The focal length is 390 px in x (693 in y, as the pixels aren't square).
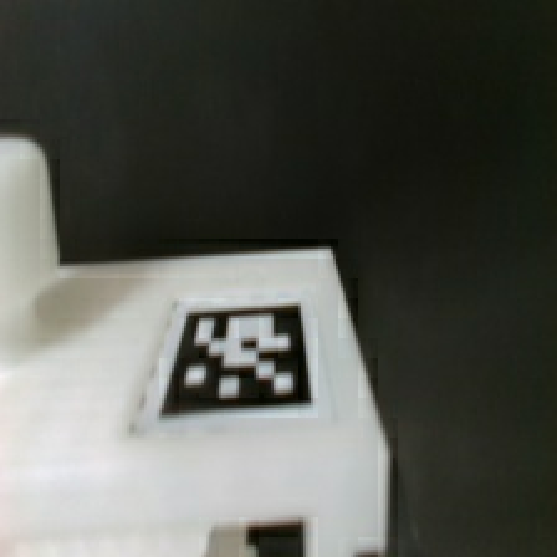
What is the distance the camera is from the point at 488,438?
11.0 cm

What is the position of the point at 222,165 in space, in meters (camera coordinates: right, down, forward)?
(-0.014, -0.014, 0.090)

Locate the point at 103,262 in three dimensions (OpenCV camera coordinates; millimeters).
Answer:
(-41, -2, 90)

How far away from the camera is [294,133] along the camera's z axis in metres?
0.090

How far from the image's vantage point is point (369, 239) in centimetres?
9.7

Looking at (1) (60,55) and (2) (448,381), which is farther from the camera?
(2) (448,381)

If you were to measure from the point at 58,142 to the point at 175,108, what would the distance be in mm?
25

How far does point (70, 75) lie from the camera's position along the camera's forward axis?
0.084m

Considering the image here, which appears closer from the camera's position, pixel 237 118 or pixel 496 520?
pixel 237 118

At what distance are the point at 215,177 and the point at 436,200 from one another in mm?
54

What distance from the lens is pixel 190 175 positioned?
0.294 feet

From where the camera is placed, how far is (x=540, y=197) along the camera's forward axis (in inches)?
3.92

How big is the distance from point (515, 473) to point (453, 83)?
0.066 m

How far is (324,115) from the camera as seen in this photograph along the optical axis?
9.1cm

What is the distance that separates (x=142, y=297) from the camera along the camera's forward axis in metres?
0.079

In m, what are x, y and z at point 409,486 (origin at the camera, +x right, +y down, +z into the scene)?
(0.035, 0.033, 0.110)

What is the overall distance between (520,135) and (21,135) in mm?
115

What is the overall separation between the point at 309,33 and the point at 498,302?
6.3 cm

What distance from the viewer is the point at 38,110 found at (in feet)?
0.276

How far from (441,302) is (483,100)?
2.9 cm

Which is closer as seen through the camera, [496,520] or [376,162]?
[376,162]
